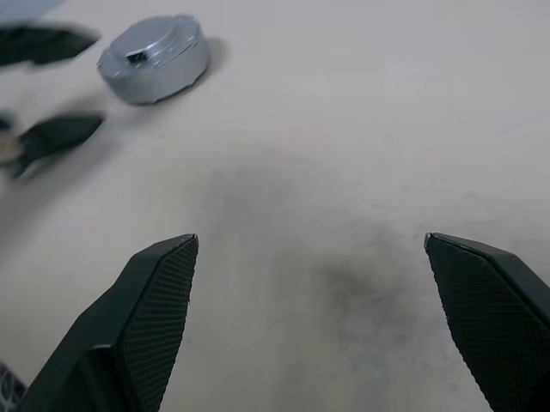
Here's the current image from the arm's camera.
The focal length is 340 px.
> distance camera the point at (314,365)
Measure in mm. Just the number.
134
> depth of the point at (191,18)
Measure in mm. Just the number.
280
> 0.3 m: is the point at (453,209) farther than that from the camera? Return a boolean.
False
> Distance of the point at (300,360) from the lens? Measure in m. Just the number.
0.137
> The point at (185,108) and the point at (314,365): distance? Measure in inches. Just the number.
8.3
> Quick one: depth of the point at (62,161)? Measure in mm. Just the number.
266
